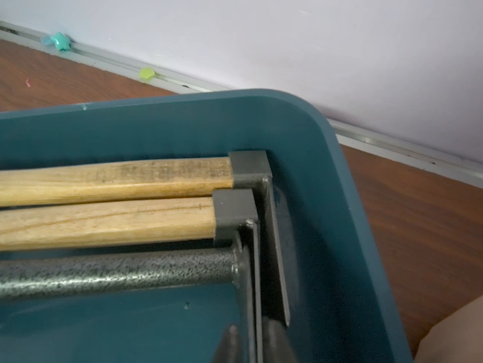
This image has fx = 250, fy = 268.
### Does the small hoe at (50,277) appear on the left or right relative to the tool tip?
Left

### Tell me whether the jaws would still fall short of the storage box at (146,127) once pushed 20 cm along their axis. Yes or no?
No

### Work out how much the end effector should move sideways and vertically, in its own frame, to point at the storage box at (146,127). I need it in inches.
3.2 in to the left and 1.9 in up

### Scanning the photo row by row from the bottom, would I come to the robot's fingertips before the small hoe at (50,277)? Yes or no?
Yes

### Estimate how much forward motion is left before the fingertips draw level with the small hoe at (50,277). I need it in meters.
About 0.047 m

